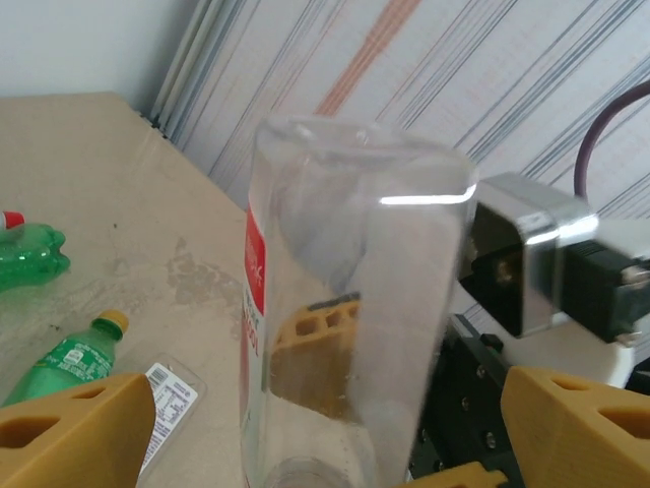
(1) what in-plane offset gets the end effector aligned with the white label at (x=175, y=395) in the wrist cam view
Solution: Left 14.0 centimetres, down 22.2 centimetres.
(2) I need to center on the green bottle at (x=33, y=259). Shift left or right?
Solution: Left.
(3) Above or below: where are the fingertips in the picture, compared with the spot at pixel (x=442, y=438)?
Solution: Above.
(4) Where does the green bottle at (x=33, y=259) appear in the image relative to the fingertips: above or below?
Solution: Above.
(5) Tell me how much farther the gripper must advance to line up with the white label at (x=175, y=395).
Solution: ~19.9 centimetres.
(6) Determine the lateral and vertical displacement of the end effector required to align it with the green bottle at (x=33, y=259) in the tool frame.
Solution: Left 27.5 centimetres, down 10.6 centimetres.
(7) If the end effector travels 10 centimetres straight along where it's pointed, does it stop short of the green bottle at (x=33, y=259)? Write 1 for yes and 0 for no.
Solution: 1
